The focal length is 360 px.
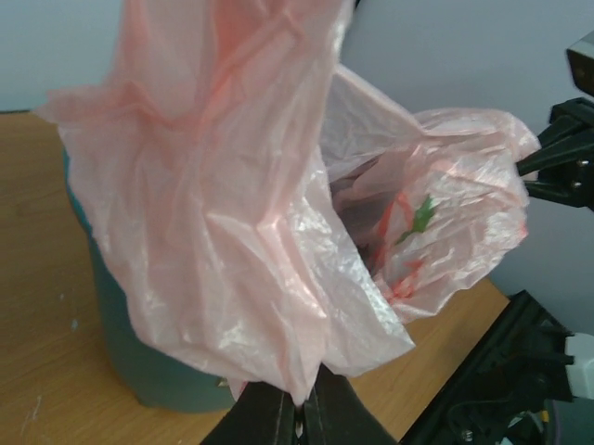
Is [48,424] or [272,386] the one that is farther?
[48,424]

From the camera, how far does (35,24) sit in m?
0.516

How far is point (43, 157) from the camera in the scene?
0.521 m

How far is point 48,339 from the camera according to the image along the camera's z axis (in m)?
0.377

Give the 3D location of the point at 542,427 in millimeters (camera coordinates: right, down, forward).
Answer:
(358, 294, 518)

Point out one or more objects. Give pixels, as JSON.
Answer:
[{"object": "bag", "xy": [232, 204]}, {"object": "bin", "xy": [139, 362]}]

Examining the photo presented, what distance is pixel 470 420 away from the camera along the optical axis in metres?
0.487

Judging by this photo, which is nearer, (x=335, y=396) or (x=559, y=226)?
(x=335, y=396)

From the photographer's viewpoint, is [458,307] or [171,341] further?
[458,307]

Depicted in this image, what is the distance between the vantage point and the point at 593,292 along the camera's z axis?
2.215ft

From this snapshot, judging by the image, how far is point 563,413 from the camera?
56.8 cm

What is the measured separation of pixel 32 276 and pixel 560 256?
33.96 inches

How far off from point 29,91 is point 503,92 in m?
0.833

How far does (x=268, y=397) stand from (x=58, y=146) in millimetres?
613

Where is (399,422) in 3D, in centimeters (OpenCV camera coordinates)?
(13.6, 25.6, 46.3)

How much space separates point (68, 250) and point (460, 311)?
620 mm

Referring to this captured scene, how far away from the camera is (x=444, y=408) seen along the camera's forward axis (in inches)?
19.29

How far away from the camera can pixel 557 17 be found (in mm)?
598
